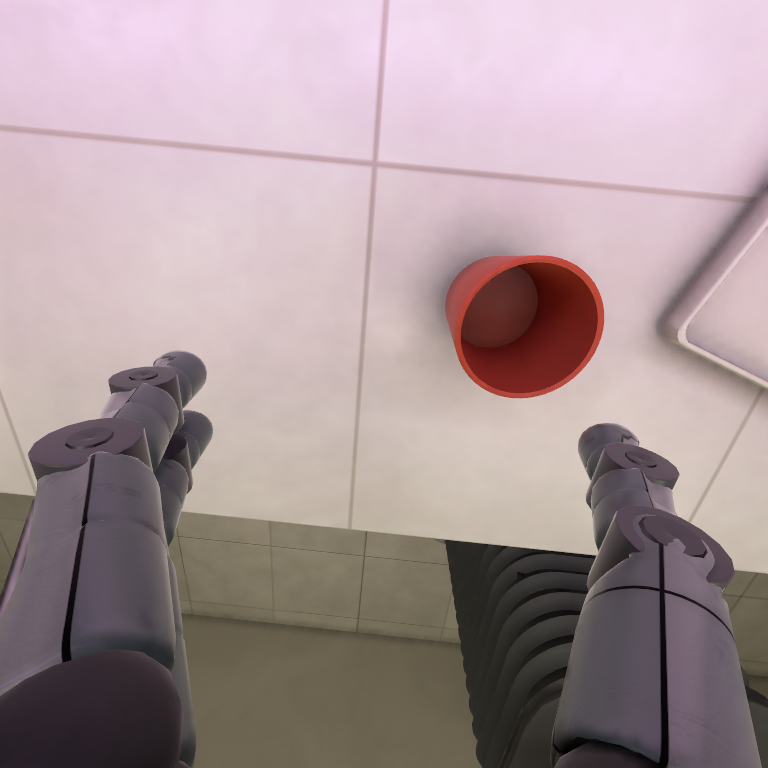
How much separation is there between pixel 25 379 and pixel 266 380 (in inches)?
7.91

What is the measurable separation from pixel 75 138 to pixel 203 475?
0.845ft

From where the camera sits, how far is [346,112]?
0.211 metres

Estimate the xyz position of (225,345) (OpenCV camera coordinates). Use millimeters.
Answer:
(-121, -29, 270)

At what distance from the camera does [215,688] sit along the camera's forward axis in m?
1.445

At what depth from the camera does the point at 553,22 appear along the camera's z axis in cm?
19.1

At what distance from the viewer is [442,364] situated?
0.268 metres

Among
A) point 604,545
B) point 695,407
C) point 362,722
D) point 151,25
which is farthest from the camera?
point 362,722

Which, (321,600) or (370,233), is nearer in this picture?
(370,233)

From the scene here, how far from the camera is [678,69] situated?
196 mm

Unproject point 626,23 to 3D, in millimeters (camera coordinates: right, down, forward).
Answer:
(130, -193, 190)

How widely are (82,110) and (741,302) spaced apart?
439 millimetres

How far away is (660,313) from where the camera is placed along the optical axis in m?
0.246

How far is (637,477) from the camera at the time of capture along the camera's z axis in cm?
9.2

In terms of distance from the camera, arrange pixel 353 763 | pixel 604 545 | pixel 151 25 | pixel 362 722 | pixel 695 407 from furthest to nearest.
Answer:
1. pixel 362 722
2. pixel 353 763
3. pixel 695 407
4. pixel 151 25
5. pixel 604 545

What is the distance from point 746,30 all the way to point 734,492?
0.318m

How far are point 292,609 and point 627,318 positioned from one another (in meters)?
1.886

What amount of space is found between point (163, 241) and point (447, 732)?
1.893 meters

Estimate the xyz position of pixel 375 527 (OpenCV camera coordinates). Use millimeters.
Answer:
(-8, 135, 333)

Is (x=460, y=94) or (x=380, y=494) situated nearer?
(x=460, y=94)

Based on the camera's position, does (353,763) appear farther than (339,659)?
No

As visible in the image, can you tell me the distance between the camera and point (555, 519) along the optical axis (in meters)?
0.319

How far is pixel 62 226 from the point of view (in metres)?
0.243
